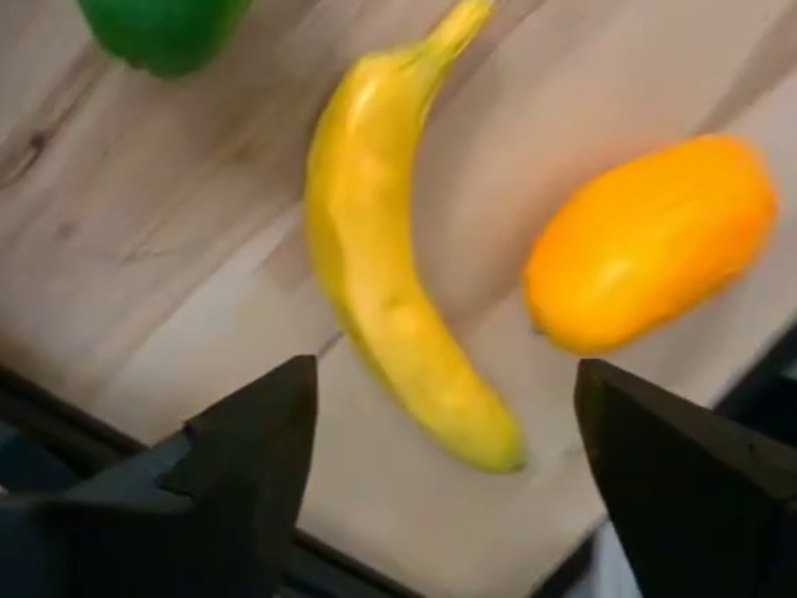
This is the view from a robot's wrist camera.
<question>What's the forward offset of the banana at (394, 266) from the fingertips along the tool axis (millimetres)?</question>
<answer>93 mm</answer>
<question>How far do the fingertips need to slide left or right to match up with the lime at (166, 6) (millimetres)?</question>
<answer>Left 74 mm</answer>
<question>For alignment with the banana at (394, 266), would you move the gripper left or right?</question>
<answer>Left</answer>
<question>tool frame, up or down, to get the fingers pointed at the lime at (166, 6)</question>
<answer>Up</answer>
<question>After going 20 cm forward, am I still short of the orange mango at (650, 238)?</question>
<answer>No</answer>
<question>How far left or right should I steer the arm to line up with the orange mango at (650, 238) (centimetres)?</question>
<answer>Right 7.5 cm</answer>
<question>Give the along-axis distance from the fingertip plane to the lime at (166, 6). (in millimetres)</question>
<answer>69 mm</answer>
